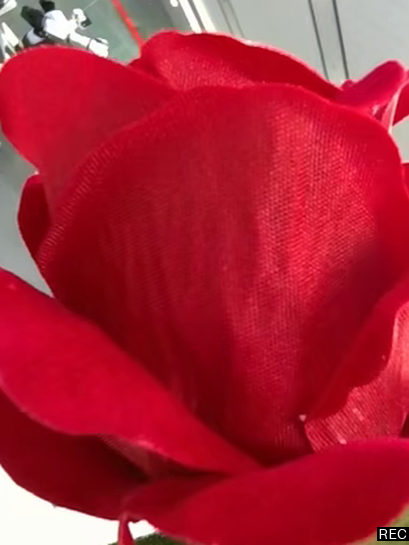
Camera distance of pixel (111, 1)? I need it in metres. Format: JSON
{"result_m": 5.00}

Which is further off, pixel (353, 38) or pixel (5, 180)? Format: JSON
{"result": "pixel (5, 180)"}

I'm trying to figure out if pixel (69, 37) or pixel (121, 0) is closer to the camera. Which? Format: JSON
{"result": "pixel (69, 37)"}

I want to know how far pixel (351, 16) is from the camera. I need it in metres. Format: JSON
{"result_m": 3.43}

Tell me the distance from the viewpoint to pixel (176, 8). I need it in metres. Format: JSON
{"result_m": 5.48}

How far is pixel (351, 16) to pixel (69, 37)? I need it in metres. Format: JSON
{"result_m": 1.82}

